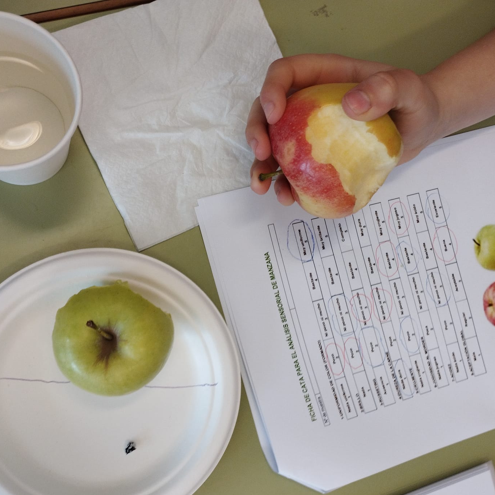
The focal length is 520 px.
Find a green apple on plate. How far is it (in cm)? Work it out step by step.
Position in the image: (110, 340)
Opposite edges: (51, 338), (171, 341)
Size in pixels = sqrt((171 - 51)^2 + (341 - 338)^2) = 120 px
Physical size ≈ 7.5 cm
Depth = focal length * physical size / size in pixels = 520 * 7.5 / 120 = 32.5 cm
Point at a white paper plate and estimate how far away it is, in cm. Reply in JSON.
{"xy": [76, 426], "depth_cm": 36.0}
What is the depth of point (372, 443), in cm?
40.0
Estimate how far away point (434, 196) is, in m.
0.415
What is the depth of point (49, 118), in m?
0.340
